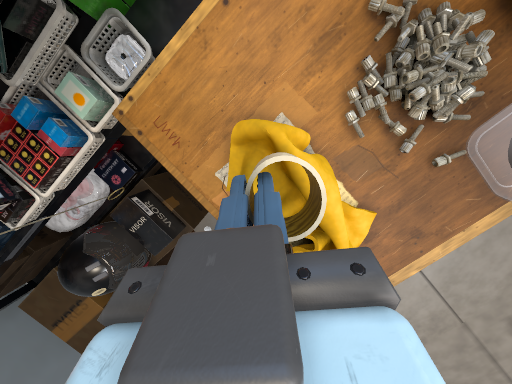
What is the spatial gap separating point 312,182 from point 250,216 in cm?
5.7

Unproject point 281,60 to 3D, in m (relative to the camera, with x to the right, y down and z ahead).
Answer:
(0.030, -0.156, 0.227)

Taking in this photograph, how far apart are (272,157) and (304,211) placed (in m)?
0.063

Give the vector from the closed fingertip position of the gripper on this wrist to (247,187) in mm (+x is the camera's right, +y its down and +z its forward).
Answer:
(-4, 0, -26)

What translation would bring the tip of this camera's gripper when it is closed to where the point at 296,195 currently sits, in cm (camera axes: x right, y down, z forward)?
(5.5, 0.8, 9.2)

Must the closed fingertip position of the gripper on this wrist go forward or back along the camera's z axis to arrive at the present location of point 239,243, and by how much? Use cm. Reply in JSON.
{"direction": "back", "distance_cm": 10.7}

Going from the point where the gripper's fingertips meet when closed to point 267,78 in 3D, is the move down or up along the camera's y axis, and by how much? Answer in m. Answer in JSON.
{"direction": "up", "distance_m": 0.135}

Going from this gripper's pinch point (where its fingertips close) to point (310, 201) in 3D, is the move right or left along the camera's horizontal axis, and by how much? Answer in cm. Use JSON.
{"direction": "right", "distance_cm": 4.8}

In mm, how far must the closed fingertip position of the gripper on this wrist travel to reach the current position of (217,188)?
124

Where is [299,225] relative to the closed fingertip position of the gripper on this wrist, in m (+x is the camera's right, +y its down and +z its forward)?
(0.036, 0.030, -0.007)

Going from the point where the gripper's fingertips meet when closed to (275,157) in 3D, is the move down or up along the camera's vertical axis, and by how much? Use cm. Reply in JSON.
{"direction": "up", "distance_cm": 1.9}

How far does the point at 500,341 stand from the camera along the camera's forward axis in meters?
1.159

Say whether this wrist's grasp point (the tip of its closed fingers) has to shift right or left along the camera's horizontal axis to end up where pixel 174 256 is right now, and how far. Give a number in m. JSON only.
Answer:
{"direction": "left", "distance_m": 0.020}

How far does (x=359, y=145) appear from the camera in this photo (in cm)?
24.6

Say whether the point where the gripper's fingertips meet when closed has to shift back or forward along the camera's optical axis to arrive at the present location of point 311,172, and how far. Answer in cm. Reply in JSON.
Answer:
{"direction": "back", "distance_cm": 3.1}

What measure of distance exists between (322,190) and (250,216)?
0.174ft

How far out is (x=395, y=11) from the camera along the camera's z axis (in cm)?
19.7

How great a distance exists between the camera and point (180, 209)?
71.6 cm

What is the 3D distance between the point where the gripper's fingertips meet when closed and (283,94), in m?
0.145

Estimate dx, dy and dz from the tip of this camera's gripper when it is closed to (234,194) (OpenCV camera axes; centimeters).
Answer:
(-1.3, 0.5, -3.0)
